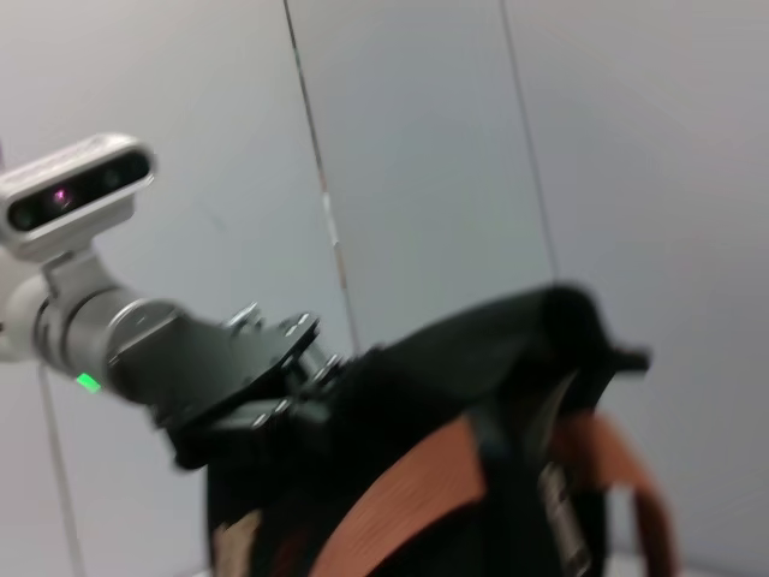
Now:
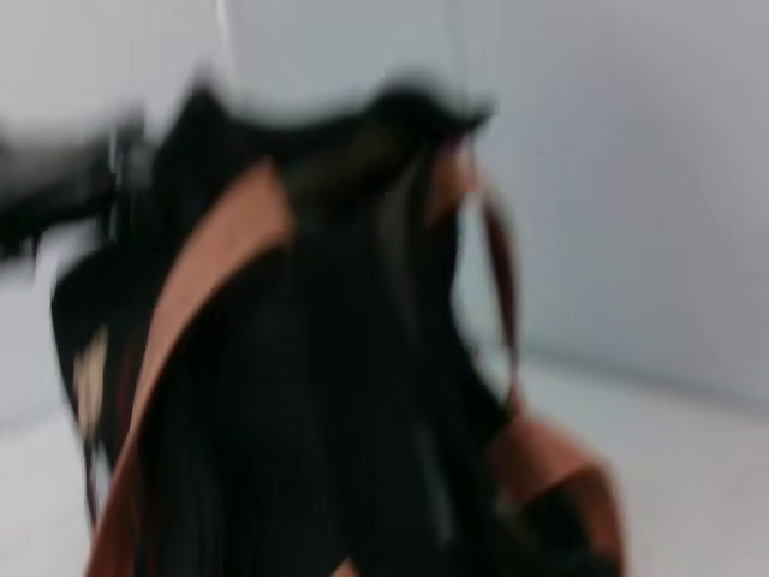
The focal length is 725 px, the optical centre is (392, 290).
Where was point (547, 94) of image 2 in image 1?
[637, 306]
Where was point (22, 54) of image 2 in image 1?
[157, 265]
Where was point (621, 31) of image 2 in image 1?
[708, 253]
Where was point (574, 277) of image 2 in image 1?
[676, 486]
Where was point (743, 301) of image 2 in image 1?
out of view
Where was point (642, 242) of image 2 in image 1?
[745, 452]
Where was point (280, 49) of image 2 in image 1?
[381, 264]
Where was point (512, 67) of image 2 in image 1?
[602, 282]
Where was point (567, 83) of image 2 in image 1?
[657, 297]
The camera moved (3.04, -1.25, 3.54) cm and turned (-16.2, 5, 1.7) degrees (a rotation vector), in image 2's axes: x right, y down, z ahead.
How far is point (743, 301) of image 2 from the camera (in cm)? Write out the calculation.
Same point in image 1: out of view, so can't triangulate
Estimated depth ≈ 55.7 cm
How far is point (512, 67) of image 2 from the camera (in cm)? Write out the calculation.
Same point in image 1: (602, 282)
Lens distortion: small
Without the rotation = (602, 282) rotated by (16.2, -5, -1.7) degrees = (539, 67)
Parallax in x = 539 − 512 = 27 px
Pixels from centre = 539 − 392 = 147 px
Depth = (focal length × move right − pixels from centre × move ahead) ÷ parallax = (725 × 3.04 − 147 × 3.54) ÷ 27 = (2204 − 520.38) ÷ 27 = 1683.62 ÷ 27 = 62.4 cm
